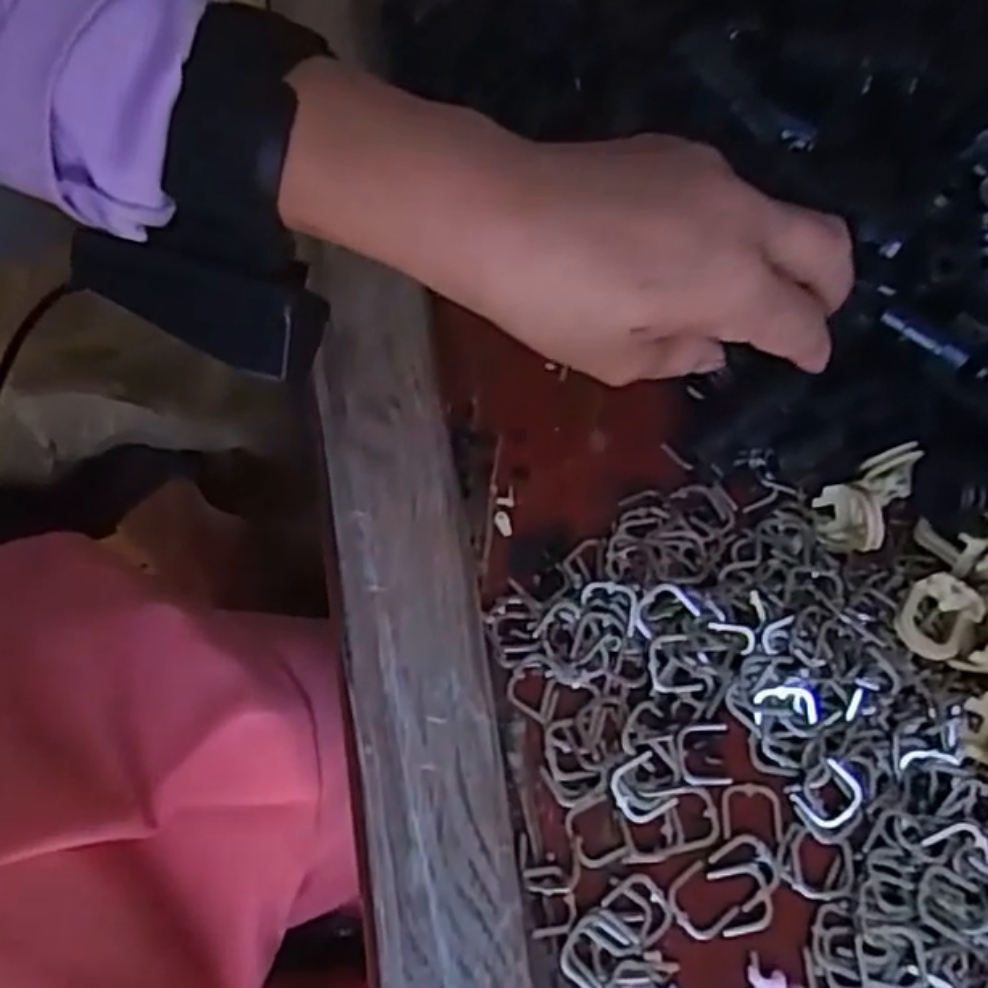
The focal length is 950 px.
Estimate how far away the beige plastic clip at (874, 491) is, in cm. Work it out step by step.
Opposite edges: (814, 521), (922, 452)
Physical size ≈ 4.4 cm
Apparent size = √((922 - 814)² + (521 - 452)²) = 128 px
Depth = focal length · physical size / apparent size = 950 · 4.4 / 128 = 32.7 cm
